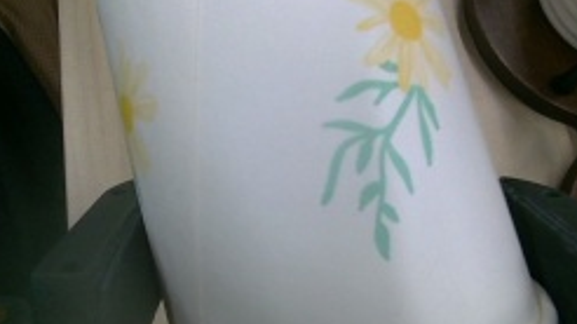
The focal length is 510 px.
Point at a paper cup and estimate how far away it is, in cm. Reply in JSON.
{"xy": [362, 313], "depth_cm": 5.9}
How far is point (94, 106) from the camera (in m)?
0.202
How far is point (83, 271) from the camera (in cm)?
6.4
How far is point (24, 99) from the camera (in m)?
0.282
